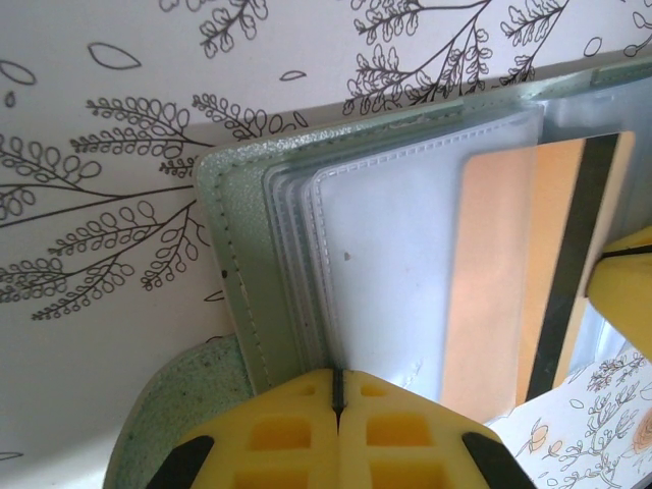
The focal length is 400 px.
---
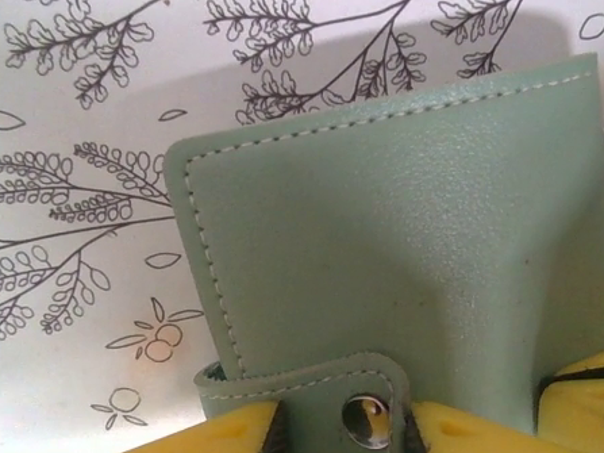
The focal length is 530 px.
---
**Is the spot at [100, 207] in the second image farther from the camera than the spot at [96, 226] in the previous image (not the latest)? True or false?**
true

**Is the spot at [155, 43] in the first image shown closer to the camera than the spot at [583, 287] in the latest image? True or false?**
true

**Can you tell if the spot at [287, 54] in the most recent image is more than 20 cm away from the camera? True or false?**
false

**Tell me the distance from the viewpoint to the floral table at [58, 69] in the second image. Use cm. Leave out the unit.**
9.4

